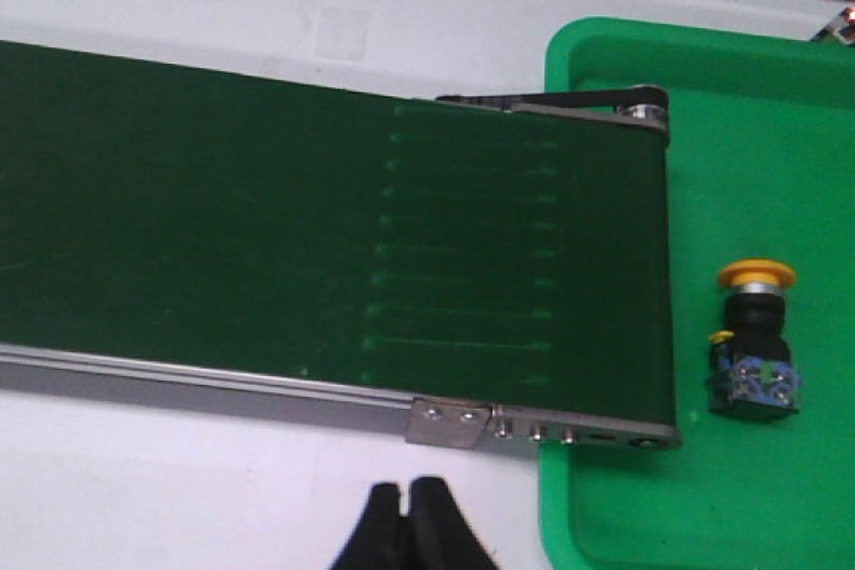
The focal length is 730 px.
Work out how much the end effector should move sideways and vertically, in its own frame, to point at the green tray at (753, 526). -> right: 0.165 m, down: 0.141 m
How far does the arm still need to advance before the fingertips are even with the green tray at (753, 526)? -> 0.208 m
